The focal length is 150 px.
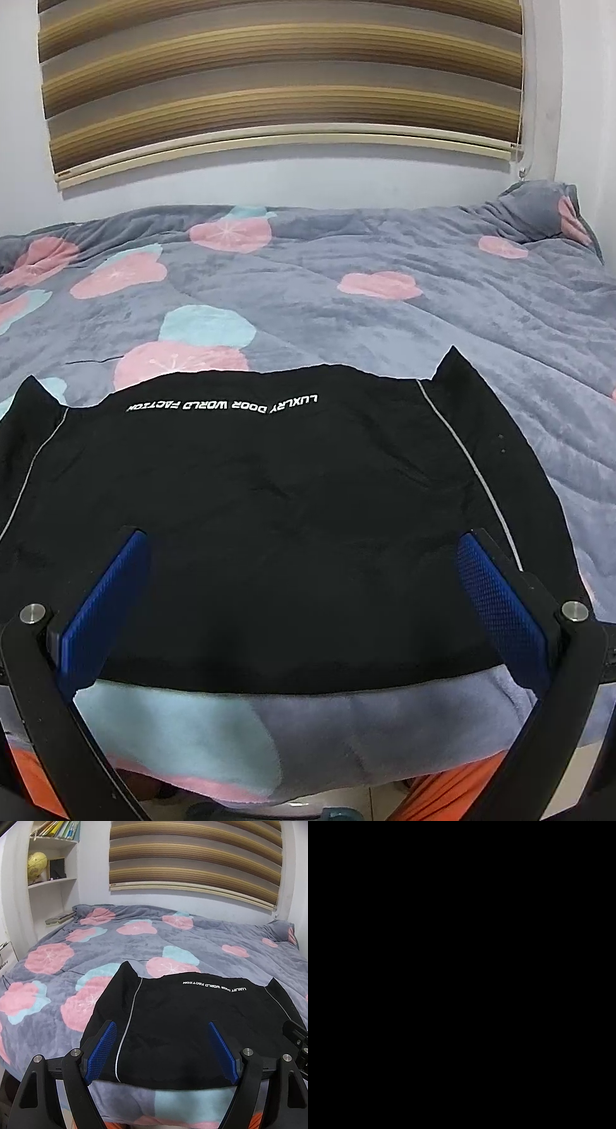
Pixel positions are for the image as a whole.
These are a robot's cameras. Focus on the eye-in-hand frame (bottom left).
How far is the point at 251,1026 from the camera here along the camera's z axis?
22.2 cm

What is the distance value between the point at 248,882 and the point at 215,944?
64.2cm

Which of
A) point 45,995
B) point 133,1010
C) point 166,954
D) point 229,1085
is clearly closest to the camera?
point 229,1085

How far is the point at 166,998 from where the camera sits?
29.3 centimetres

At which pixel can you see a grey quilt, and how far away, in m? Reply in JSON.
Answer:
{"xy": [142, 944], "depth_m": 0.650}

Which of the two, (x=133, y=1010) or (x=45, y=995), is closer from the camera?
(x=133, y=1010)

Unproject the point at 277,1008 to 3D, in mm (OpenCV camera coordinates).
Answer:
(307, 81, 263)

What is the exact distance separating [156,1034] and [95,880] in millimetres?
1172

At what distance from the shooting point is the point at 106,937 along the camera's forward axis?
2.314ft

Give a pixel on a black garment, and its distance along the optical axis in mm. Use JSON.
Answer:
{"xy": [190, 1022], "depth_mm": 241}

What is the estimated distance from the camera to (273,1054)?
17.0cm

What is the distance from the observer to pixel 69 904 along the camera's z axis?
1020 mm

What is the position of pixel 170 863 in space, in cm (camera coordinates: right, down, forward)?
(9.5, -76.0, 78.3)

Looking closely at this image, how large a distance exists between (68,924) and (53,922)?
0.467ft

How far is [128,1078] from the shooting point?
0.564 feet

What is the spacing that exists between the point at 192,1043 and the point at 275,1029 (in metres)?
0.19

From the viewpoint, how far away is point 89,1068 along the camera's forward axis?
0.06 metres

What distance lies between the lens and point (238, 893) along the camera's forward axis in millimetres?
820

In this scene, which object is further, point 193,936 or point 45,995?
point 193,936
